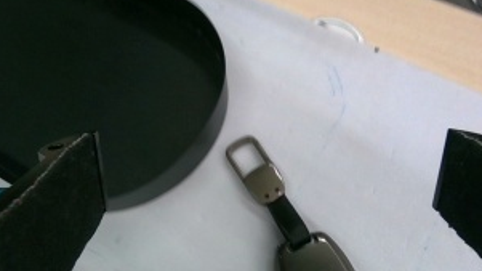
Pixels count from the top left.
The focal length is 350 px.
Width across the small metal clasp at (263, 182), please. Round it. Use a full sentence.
Measured across, the small metal clasp at (263, 182) comes to 0.02 metres.
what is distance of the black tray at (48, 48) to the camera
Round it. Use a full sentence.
The camera is separated from the black tray at (48, 48) by 0.26 metres.
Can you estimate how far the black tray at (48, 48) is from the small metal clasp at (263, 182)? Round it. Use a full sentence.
A string stretched from the small metal clasp at (263, 182) to the black tray at (48, 48) would measure 0.19 metres.
